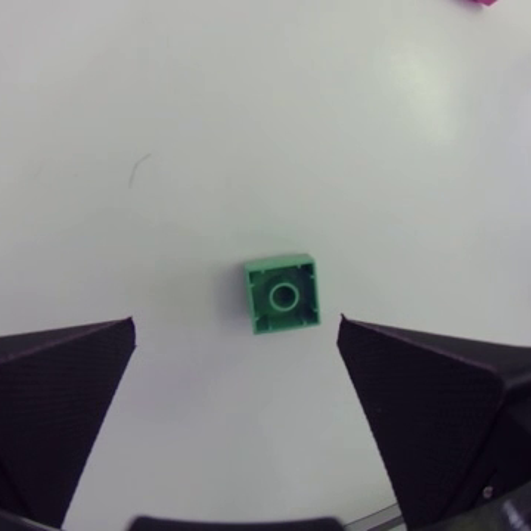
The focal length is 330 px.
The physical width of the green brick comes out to 1.3 in.
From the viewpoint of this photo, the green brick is 6.1 in away.
